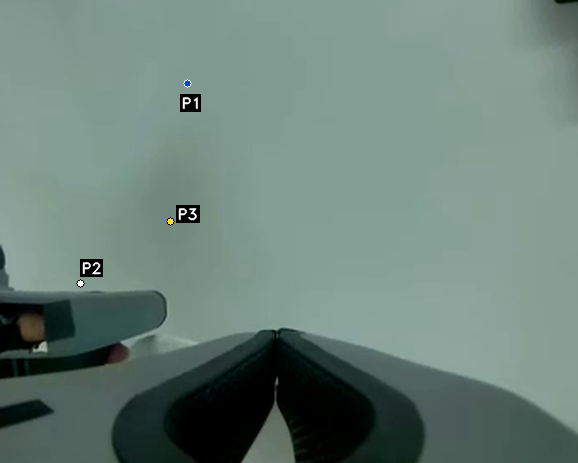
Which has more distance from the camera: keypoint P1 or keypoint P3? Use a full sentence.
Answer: Depth comparison of keypoint P3 and keypoint P1: the farther is keypoint P3.
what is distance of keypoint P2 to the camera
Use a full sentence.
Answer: The z-distance from the camera to keypoint P2 is 583 mm.
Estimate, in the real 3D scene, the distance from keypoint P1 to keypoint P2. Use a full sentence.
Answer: Measured point to point, keypoint P1 and keypoint P2 are 609 mm apart.
